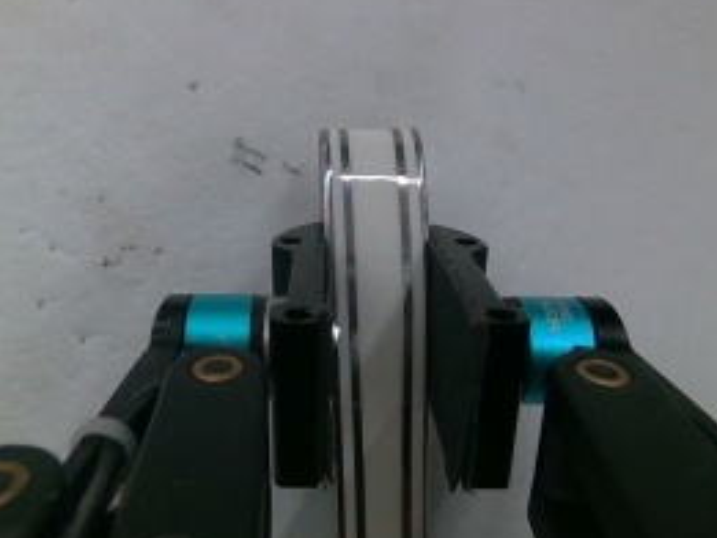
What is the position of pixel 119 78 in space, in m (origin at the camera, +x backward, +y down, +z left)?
(-0.126, -0.042, 0.053)

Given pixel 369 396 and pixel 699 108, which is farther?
pixel 699 108

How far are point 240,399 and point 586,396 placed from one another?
0.125ft

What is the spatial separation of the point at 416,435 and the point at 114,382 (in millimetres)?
61

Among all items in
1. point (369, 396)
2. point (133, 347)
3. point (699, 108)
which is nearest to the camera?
point (369, 396)

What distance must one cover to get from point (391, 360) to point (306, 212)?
4.8cm

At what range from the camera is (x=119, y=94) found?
12.5cm

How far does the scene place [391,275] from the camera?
8.2 centimetres

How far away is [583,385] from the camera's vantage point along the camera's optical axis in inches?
2.75

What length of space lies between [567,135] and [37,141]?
0.369 feet

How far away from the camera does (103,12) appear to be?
130 millimetres

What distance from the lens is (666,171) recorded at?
0.127 m

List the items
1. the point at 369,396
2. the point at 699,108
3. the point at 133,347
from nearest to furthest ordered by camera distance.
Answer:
the point at 369,396 → the point at 133,347 → the point at 699,108

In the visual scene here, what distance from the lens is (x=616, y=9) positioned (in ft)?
0.450

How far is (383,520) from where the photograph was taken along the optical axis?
81mm

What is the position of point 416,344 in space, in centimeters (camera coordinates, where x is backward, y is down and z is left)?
(-8.2, 1.0, -0.8)

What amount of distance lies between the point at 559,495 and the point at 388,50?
96 millimetres

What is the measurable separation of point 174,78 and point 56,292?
0.170 ft

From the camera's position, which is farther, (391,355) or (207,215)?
(207,215)

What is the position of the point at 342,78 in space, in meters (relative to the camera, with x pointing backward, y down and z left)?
(-0.129, -0.042, 0.004)

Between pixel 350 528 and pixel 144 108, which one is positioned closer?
pixel 350 528

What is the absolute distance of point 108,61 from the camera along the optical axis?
12.7 centimetres

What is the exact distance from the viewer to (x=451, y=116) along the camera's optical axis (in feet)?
0.419
